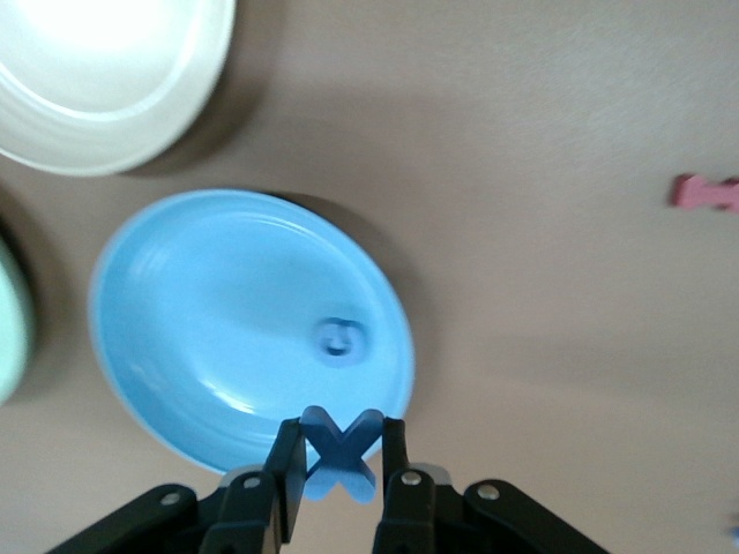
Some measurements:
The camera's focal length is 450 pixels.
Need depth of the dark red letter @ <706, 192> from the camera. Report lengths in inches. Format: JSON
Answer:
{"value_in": 8.8}
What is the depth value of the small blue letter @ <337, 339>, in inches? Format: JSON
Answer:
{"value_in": 10.8}
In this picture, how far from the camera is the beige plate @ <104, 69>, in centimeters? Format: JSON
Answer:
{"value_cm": 23.9}
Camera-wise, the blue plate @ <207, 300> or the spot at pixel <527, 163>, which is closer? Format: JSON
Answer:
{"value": "spot at pixel <527, 163>"}
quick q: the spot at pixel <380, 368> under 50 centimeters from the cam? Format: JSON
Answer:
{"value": true}
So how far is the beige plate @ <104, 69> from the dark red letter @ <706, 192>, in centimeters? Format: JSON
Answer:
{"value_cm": 32.1}
